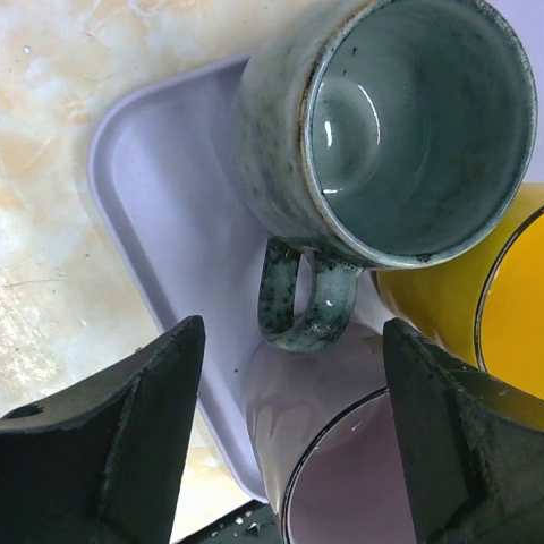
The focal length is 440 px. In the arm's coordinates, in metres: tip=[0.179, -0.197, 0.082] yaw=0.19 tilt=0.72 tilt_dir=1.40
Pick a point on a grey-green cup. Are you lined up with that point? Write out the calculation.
Grey-green cup: pixel (384, 113)
Where the gripper would land if it went straight down: (294, 329)
Offset right in the image ≈ 0.055 m
Offset up in the image ≈ 0.077 m
Image right, in the arm's axes = (cos(yaw), sin(yaw)) = (cos(0.19), sin(0.19)) = (0.982, 0.189)
Image up, in the arm's axes = (-sin(yaw), cos(yaw)) = (-0.189, 0.982)
Move = offset right · image right + offset up · image up = 0.055 · (0.982, 0.189) + 0.077 · (-0.189, 0.982) = (0.039, 0.086) m
Target = tip + move = (0.179, -0.197) + (0.039, 0.086) = (0.218, -0.111) m
Distance to move = √(0.039² + 0.086²) = 0.094 m
Lined up (within 0.02 m)? 0.094 ≥ 0.02, so no
